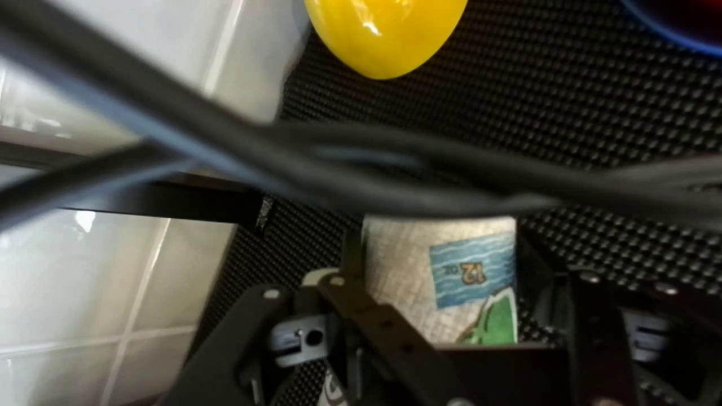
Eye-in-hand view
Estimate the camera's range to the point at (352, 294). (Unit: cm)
about 11.5 centimeters
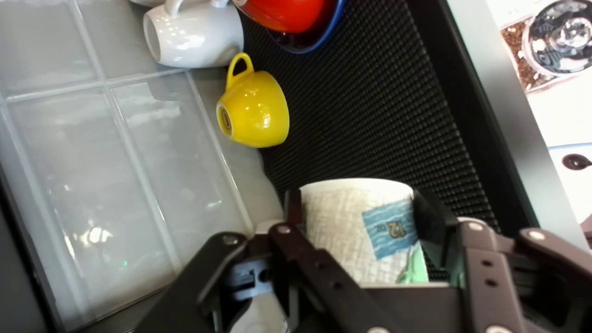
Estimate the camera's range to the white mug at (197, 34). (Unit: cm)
about 40.3 centimeters
